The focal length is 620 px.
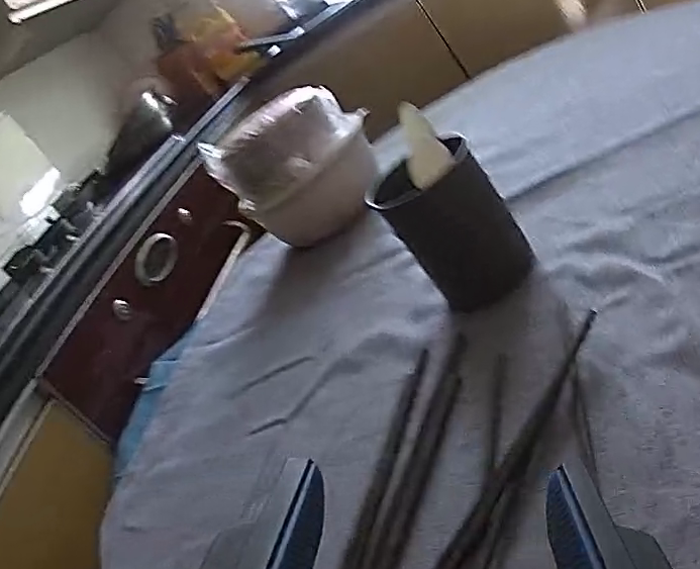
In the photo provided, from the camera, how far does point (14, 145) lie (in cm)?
144.2

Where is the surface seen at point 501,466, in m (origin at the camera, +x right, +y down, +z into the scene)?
(0.077, 0.093, 0.303)

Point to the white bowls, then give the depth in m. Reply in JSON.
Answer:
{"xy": [306, 185], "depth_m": 0.670}

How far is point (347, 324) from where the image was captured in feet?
1.770

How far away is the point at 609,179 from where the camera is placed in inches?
17.58

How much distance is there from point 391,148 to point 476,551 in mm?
647

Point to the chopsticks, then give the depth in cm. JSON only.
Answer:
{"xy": [479, 522], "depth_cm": 29.1}

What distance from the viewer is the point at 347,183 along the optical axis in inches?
27.41

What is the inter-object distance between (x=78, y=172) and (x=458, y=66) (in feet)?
3.445

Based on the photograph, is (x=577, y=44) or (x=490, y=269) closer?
(x=490, y=269)

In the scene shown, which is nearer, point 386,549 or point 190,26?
point 386,549

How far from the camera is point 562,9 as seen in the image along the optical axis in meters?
1.185

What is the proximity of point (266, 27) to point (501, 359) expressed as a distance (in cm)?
175.5

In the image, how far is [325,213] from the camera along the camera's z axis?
2.295ft

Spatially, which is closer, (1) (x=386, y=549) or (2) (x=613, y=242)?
(1) (x=386, y=549)

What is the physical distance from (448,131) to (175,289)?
454 mm

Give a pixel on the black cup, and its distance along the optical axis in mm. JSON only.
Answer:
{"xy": [463, 235], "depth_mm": 405}

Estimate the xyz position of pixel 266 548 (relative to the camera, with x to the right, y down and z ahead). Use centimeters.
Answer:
(-1.4, 4.2, 9.3)

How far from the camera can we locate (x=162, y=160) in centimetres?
112.5

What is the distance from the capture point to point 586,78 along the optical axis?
62.3 cm
